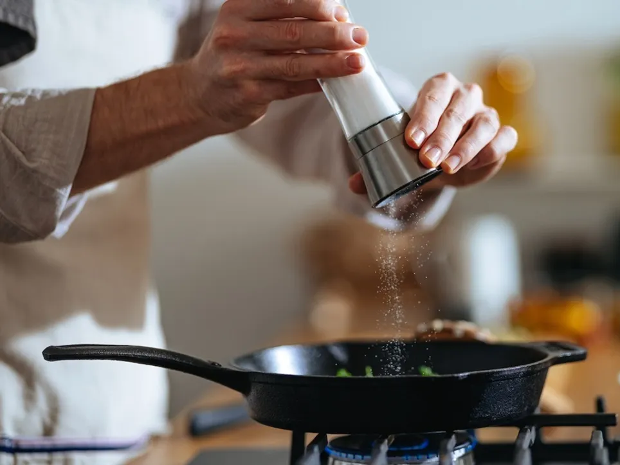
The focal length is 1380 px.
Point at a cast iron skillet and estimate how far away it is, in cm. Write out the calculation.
Position in the image: (372, 398)
Edges: (43, 357), (582, 357)
Span in pixels = 582 - 43 = 539 px
Physical span ≈ 42.1 cm
Depth = focal length * physical span / span in pixels = 1380 * 42.1 / 539 = 107.8 cm
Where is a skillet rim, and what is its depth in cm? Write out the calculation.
Position in the image: (400, 377)
Edges: (229, 365), (550, 361)
Span in pixels = sqrt((550 - 229)^2 + (365 - 361)^2) = 321 px
Physical span ≈ 24.9 cm
Depth = focal length * physical span / span in pixels = 1380 * 24.9 / 321 = 107.0 cm
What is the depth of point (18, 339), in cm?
129.9
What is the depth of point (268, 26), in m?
1.081
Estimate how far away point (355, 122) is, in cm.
109.4
